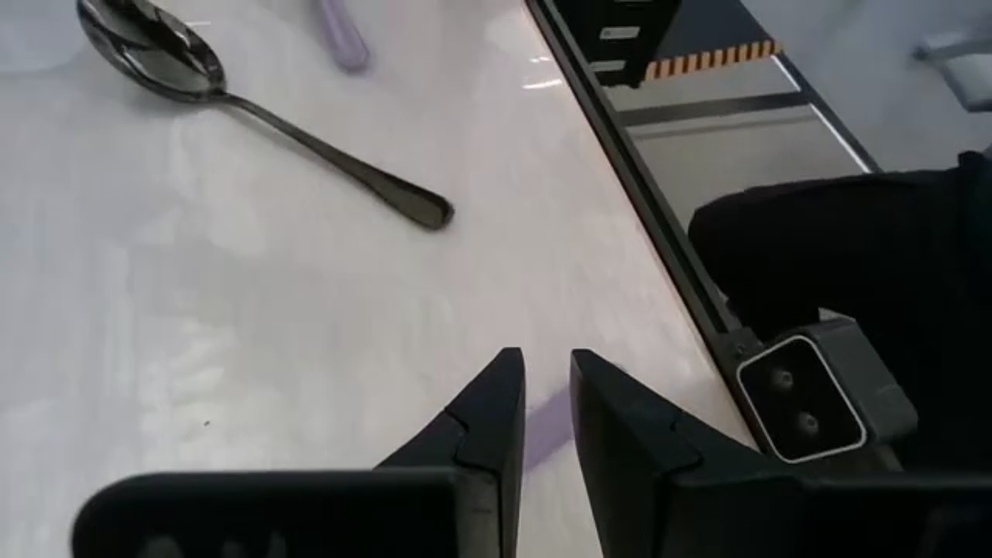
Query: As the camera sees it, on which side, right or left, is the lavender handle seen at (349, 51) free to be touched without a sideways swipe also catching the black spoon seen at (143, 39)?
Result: Right.
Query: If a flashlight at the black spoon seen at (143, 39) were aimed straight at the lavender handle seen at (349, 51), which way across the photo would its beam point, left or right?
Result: Right.
